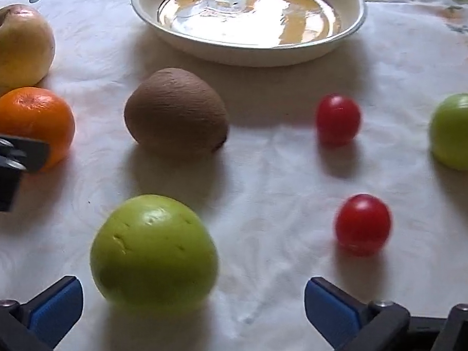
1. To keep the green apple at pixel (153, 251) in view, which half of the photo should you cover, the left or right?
right
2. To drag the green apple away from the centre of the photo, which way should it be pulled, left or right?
left
